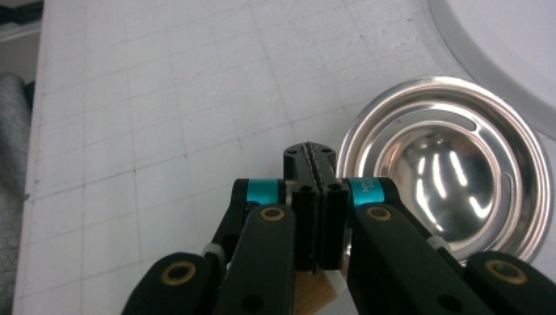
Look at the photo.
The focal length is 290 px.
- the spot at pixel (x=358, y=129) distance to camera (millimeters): 102
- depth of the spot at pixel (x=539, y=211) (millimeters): 81
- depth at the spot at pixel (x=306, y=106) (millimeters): 128
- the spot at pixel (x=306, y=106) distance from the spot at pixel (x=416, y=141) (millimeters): 48
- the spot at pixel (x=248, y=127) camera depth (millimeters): 127
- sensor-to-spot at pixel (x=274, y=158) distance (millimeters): 120
